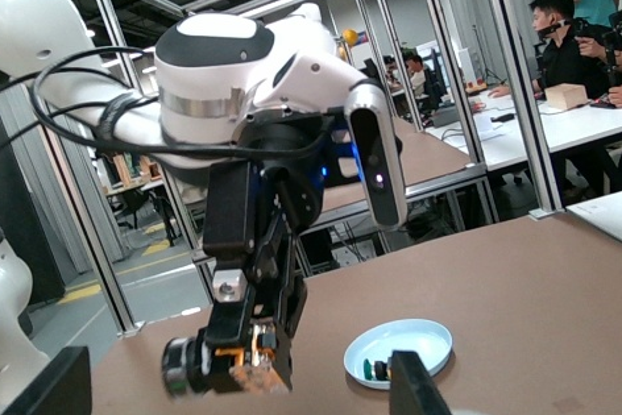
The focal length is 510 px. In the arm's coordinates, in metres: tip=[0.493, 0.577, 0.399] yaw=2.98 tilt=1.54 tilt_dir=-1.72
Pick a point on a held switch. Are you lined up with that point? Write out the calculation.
Held switch: pixel (235, 359)
Going straight down, the gripper lands: below the image
Error right in the image ≈ -0.056 m
Error up in the image ≈ 0.207 m
Image right, in the arm's axes = (cos(yaw), sin(yaw)) = (cos(2.98), sin(2.98)) = (-0.987, 0.161)
Image up, in the arm's axes = (-sin(yaw), cos(yaw)) = (-0.161, -0.987)
Move = error right × image right + error up × image up = -0.056 × (-0.987, 0.161) + 0.207 × (-0.161, -0.987) = (0.022, -0.213) m
Target = tip + move = (0.493, 0.577) + (0.022, -0.213) = (0.515, 0.364) m
Distance to move = √(0.022² + (-0.213)²) = 0.214 m
Lined up (within 0.02 m)? 0.214 ≥ 0.02, so no
